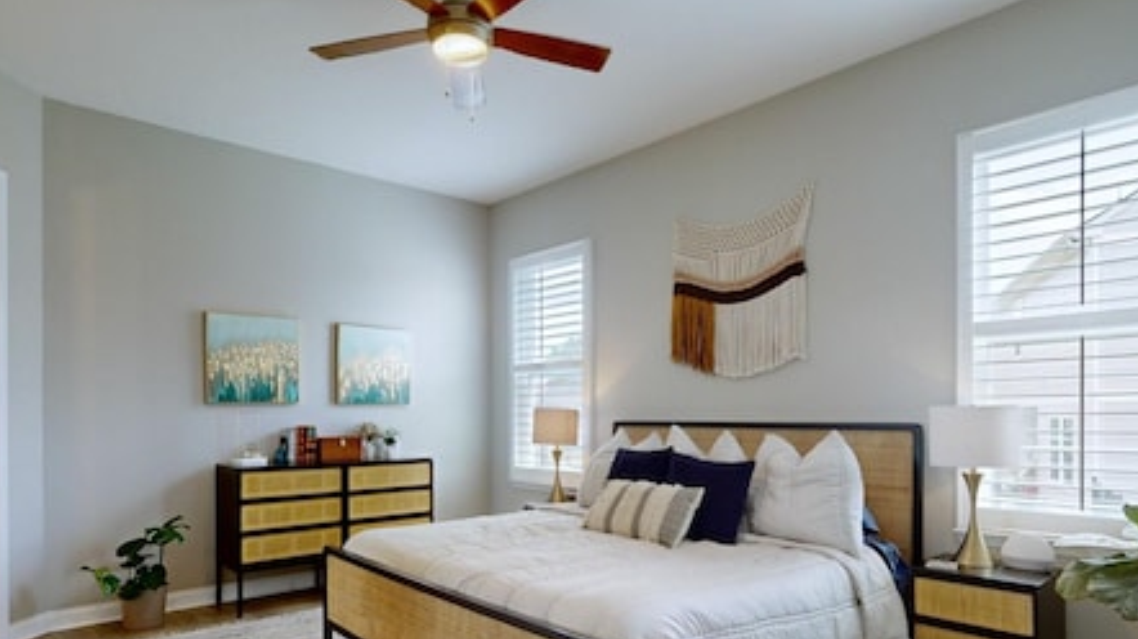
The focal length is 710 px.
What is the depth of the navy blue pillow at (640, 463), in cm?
392.8
